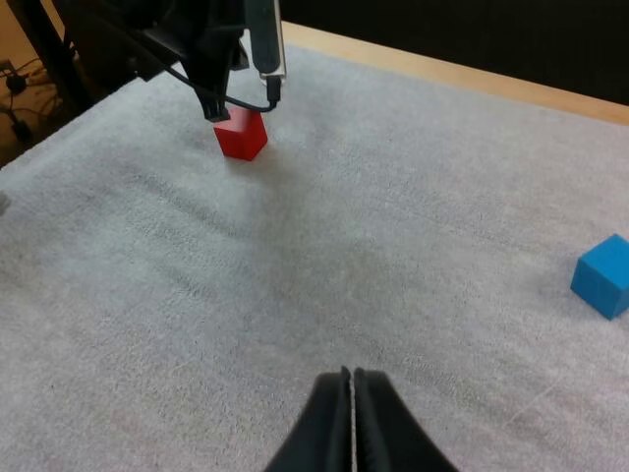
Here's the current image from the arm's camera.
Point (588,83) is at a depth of 82.3 cm.
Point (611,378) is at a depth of 42.7 cm.
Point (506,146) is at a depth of 61.0 cm.
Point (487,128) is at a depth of 63.2 cm.
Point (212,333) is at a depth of 50.8 cm.
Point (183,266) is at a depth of 56.6 cm.
